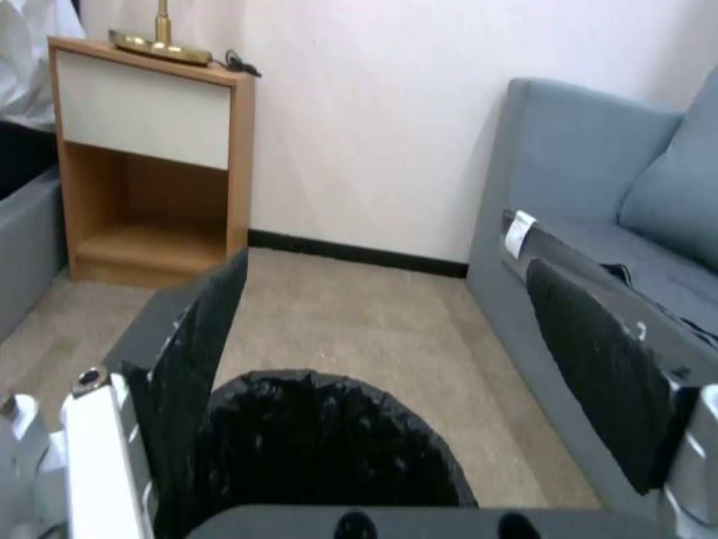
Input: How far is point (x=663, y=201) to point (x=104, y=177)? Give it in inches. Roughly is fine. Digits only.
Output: 63
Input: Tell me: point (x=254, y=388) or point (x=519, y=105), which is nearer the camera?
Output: point (x=254, y=388)
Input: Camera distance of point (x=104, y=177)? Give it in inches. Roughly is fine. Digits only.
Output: 40
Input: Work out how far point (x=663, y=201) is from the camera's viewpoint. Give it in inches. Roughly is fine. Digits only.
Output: 41
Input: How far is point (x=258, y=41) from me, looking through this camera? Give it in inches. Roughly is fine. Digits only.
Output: 44
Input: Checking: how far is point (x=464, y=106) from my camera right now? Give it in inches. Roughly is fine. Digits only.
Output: 49
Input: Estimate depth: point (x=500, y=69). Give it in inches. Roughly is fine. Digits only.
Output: 48
